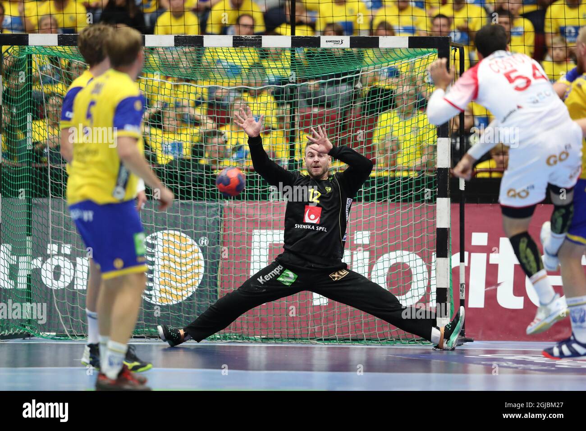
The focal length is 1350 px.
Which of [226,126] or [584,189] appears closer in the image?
[584,189]

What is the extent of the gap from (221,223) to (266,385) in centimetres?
747

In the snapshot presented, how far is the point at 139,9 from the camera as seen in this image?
20250mm

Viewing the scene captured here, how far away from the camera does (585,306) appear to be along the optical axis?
9992mm

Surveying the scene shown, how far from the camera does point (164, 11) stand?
2030 cm

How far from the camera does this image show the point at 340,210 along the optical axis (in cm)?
1370

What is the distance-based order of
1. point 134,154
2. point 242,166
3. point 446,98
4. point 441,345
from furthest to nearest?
1. point 242,166
2. point 441,345
3. point 446,98
4. point 134,154

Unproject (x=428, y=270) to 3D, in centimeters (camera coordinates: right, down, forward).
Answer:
(163, 66, 1611)

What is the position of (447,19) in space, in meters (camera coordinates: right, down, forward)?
(2.29, -2.90, 19.95)

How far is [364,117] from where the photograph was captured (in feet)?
54.6

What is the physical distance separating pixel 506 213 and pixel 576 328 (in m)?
1.07

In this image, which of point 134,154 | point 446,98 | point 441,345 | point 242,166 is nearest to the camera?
point 134,154

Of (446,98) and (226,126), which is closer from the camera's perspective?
(446,98)

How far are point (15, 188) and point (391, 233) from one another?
458cm

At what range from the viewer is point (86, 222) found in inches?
321

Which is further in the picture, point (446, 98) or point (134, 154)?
point (446, 98)

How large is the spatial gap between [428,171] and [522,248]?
7.87 metres

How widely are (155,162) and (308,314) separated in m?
2.83

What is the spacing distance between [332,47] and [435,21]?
592cm

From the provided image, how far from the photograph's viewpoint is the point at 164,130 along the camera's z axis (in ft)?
57.5

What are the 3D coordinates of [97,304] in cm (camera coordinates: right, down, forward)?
(-126, 58, 871)

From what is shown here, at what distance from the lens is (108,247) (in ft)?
26.4

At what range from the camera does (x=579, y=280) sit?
1006 cm
